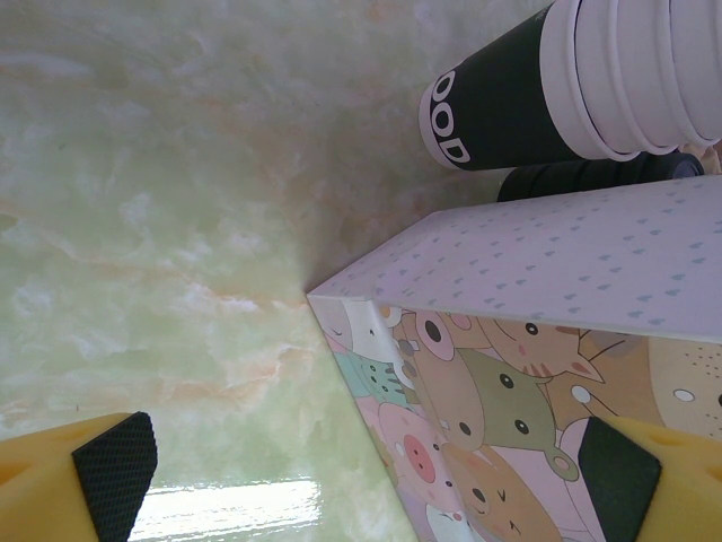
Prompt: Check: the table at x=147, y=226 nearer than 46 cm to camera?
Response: yes

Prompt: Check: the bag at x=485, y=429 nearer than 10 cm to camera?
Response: no

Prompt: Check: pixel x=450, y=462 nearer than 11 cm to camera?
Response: no

